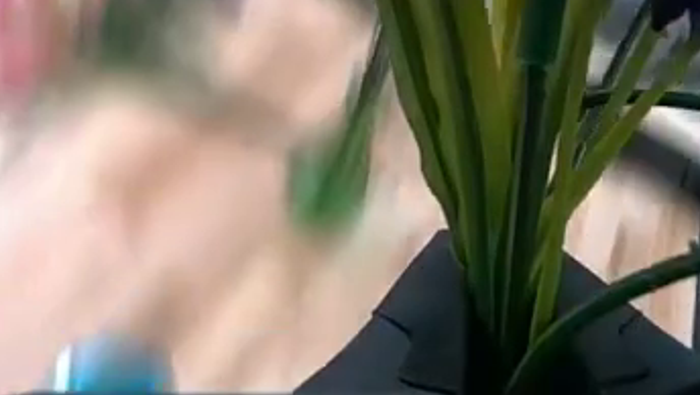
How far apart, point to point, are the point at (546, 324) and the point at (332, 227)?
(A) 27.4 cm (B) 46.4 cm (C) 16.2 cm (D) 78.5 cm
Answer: B
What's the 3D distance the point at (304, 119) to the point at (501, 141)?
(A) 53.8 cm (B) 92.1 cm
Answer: A
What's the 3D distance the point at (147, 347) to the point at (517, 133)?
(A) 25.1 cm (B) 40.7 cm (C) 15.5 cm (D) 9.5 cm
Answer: B
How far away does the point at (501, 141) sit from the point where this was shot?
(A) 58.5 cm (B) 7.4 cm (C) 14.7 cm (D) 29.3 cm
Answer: B
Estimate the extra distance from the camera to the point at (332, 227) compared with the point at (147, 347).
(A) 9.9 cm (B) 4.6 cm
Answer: A
